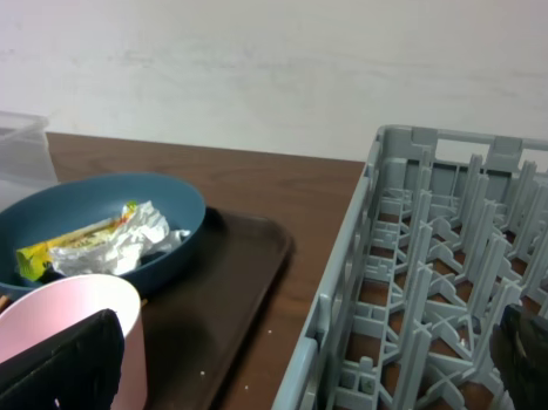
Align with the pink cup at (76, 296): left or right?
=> left
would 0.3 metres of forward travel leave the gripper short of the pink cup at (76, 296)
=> no
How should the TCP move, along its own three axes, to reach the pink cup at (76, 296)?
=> 0.140 metres to the left, 0.080 metres down and 0.116 metres forward
